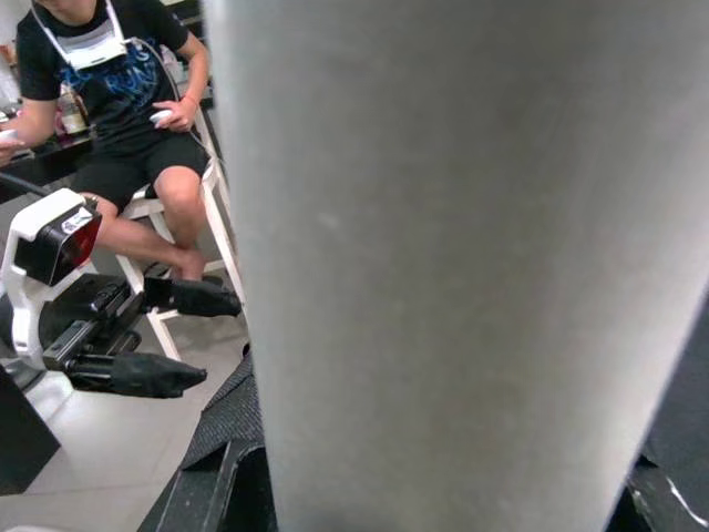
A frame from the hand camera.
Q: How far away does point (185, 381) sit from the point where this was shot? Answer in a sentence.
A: Point (185, 381) is at a depth of 11.2 inches.
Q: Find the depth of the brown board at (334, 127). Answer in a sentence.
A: This photo doesn't show any brown board.
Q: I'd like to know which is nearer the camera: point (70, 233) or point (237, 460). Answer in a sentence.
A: Measured from the camera, the closer of point (70, 233) and point (237, 460) is point (237, 460).
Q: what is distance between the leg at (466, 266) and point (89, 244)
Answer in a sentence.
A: distance from the leg at (466, 266) to point (89, 244) is roughly 11.6 inches
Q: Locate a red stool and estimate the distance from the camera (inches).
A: I can't tell, because I don't see any red stool.
